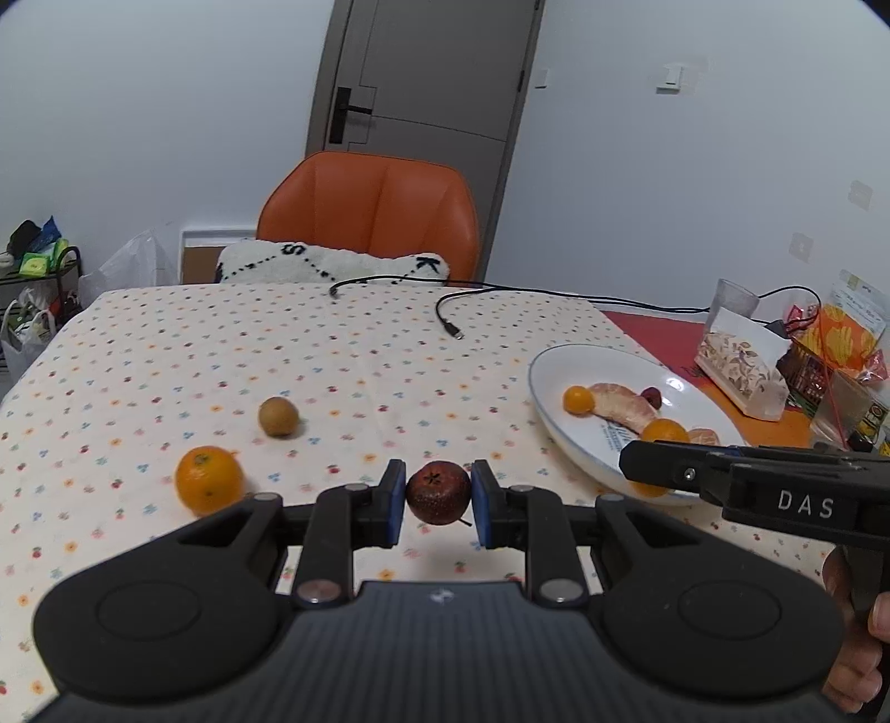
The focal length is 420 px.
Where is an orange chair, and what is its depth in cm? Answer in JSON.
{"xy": [370, 214], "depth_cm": 87.2}
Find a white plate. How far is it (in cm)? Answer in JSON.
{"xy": [562, 440], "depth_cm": 26.2}
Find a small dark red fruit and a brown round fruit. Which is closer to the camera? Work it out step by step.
Small dark red fruit: at (438, 493), depth ≈ 13.5 cm
Brown round fruit: at (278, 416), depth ≈ 25.3 cm
Compare the depths: 13.5 < 25.3
Closer to the camera: small dark red fruit
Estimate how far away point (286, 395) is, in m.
0.30
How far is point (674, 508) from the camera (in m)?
0.26
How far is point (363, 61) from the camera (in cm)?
126.1
